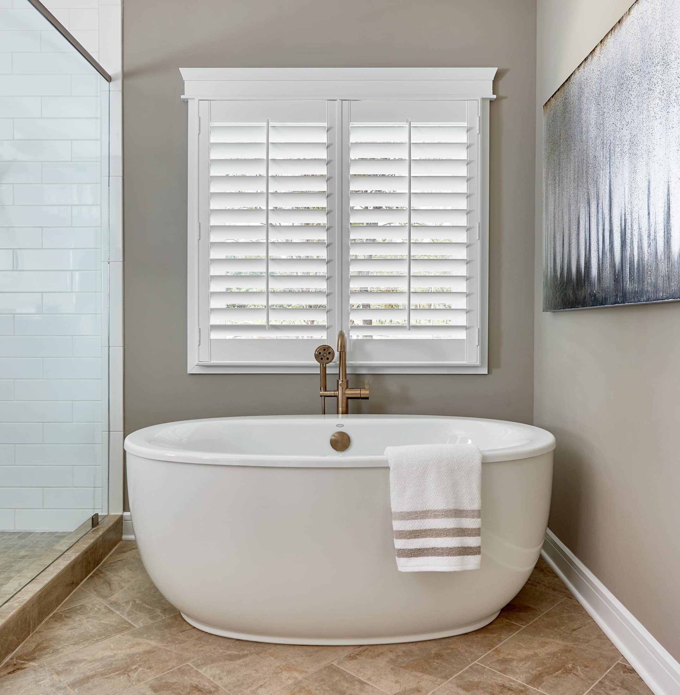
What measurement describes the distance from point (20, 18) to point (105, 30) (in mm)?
804

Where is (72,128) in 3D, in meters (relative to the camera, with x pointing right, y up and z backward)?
(-1.05, 0.86, -2.20)

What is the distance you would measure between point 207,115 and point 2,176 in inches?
40.6

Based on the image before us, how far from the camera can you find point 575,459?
82.4 inches

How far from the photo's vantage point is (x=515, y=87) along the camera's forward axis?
2.53 meters

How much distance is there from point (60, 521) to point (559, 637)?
181cm

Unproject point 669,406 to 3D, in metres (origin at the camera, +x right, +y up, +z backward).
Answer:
(0.87, -0.16, -1.49)

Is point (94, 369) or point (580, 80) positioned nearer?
point (580, 80)

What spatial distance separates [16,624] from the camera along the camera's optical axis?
1.67 meters

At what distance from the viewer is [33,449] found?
192 centimetres

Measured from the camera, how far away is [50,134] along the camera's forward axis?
2.01 meters

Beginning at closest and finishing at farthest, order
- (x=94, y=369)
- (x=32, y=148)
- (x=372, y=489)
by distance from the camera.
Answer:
(x=372, y=489)
(x=32, y=148)
(x=94, y=369)

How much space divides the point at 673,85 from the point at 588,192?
1.73 ft

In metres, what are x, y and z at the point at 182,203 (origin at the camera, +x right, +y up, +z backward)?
(-0.71, 0.65, -2.54)

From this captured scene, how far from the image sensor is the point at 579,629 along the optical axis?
1797 mm

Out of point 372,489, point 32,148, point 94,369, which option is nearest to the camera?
point 372,489

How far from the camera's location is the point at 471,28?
8.23 ft

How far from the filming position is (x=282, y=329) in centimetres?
252

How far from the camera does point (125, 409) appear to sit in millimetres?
2578

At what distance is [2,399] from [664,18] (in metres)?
2.14

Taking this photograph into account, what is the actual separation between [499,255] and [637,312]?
3.14ft

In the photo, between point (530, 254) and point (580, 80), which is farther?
point (530, 254)
